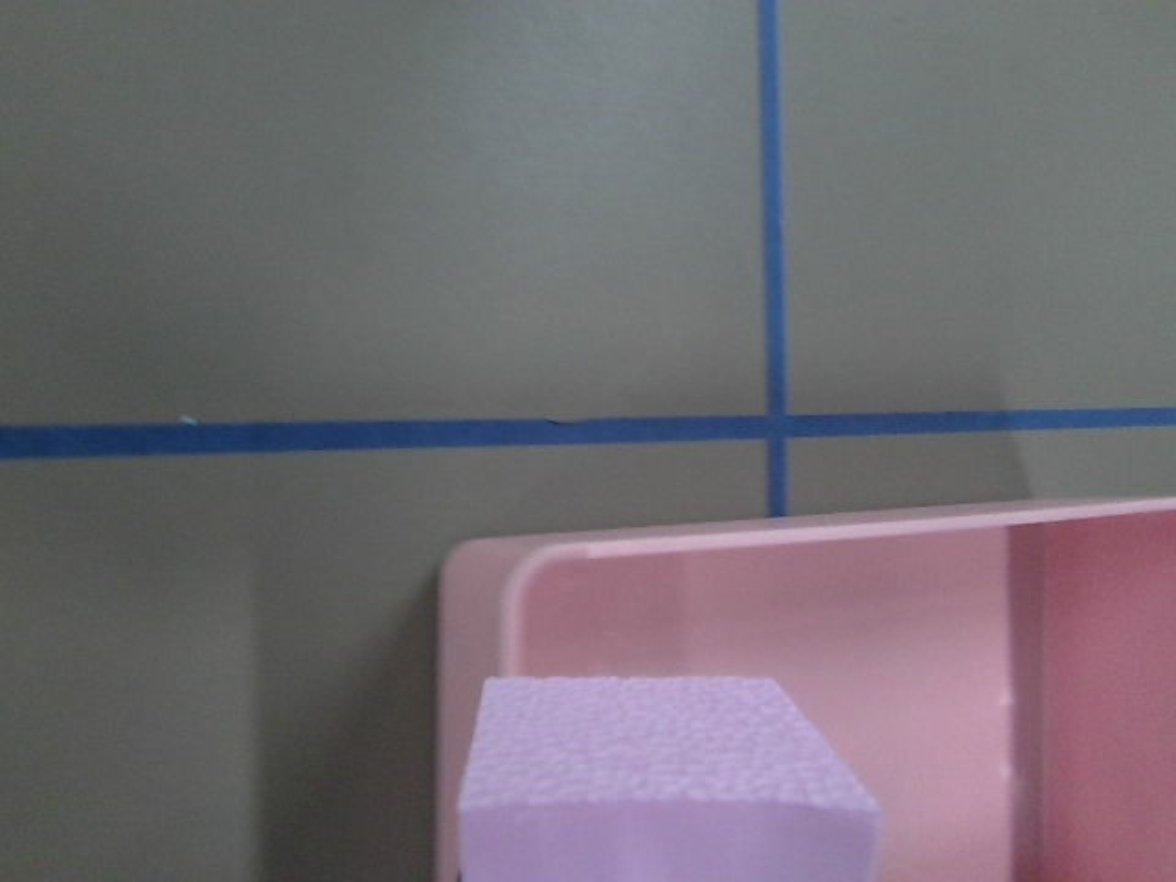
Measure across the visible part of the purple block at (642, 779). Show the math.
Actual size ≈ 5.0 cm
Edges: (463, 779), (853, 779)
Size in the image = 853 − 463 = 390 px
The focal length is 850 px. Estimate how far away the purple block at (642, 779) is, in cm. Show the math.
Distance = focal length × actual size ÷ size in the image = 850 × 5.0 ÷ 390 = 10.9 cm
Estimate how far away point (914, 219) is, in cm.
39.1
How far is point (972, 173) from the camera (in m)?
0.406
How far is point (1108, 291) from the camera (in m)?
0.443
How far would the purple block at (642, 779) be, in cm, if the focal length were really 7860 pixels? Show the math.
Distance = focal length × actual size ÷ size in the image = 7860 × 5.0 ÷ 390 = 100.8 cm
